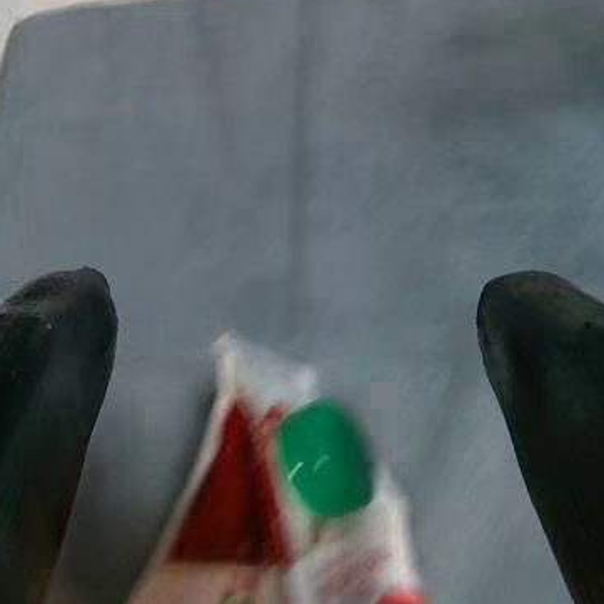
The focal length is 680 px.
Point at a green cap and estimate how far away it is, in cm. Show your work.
Position in the image: (326, 459)
Edges: (299, 408), (351, 513)
Size in the image = √((351 − 299)² + (513 − 408)²) = 117 px
Actual size ≈ 3.0 cm
Distance = focal length × actual size / size in the image = 680 × 3.0 / 117 = 17.4 cm
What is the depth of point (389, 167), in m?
0.226
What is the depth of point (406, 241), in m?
0.218
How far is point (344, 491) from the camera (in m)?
0.183
